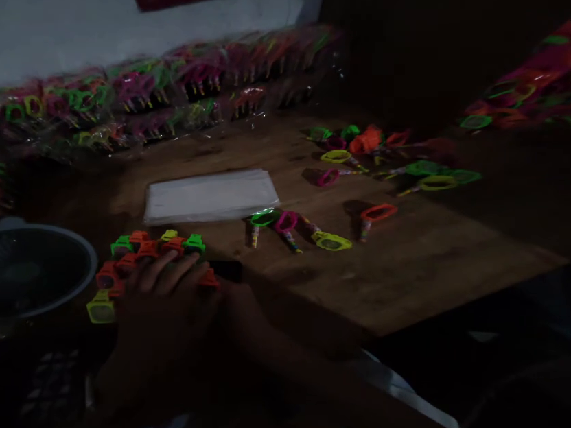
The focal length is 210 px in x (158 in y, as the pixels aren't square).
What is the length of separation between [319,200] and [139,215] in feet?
1.25

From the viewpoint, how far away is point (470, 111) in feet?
2.14

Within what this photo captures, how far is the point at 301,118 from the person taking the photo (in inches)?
26.41

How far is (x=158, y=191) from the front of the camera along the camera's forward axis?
1.394ft

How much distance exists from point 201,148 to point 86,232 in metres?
0.41

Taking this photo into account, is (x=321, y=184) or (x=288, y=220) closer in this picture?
(x=288, y=220)

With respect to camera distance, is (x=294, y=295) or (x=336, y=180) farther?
(x=336, y=180)

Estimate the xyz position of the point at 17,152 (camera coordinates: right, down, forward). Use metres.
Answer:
(-0.637, -0.200, 0.342)

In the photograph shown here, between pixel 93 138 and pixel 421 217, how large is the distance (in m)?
0.78

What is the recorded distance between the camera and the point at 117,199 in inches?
16.29

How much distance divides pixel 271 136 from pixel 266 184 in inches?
9.64

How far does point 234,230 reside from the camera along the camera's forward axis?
0.41 m

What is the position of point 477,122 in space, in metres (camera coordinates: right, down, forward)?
(0.425, -0.287, 0.659)

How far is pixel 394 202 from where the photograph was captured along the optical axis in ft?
1.64

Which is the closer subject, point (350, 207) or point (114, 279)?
point (114, 279)

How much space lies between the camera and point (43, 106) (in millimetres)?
311

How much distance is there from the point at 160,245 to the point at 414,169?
507mm

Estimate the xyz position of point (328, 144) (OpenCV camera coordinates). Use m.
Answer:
(0.098, -0.228, 0.577)

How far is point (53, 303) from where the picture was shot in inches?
9.80

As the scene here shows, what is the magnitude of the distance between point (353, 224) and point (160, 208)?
1.241 feet

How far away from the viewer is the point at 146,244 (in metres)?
0.25
